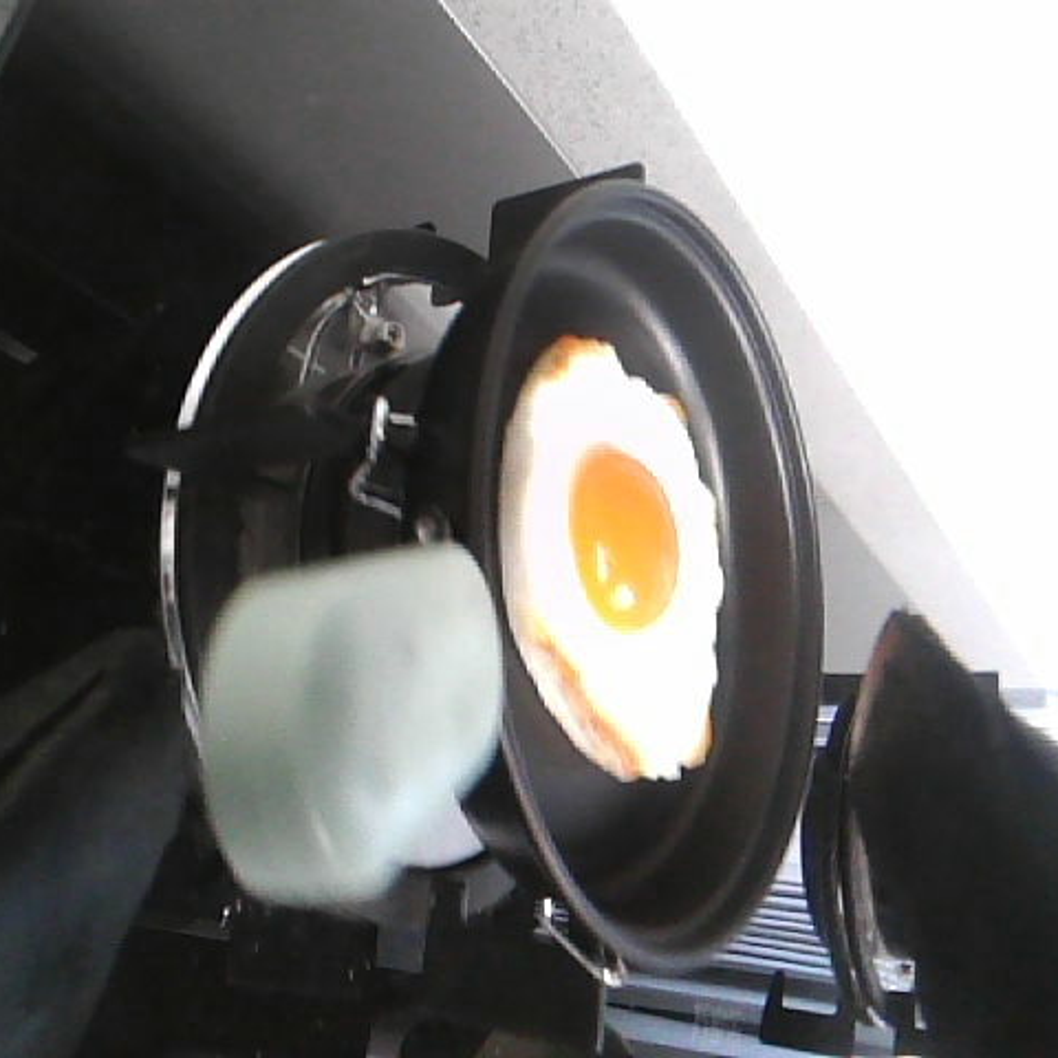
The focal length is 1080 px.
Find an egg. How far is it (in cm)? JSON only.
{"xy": [607, 508], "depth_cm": 23.4}
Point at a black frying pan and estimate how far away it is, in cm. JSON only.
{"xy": [662, 865], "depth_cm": 24.8}
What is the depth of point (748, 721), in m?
0.287
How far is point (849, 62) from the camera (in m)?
0.462
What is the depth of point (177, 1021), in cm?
21.5
